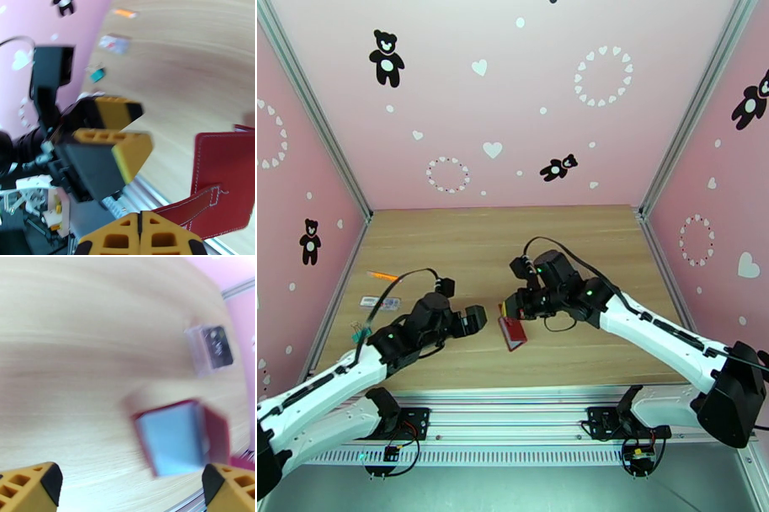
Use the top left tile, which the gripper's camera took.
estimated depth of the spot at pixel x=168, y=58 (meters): 0.321
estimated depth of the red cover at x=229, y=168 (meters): 0.142
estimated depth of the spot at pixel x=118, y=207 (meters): 0.417
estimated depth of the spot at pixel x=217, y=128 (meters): 0.245
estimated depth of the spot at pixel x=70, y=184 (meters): 0.146
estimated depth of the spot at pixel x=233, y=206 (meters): 0.141
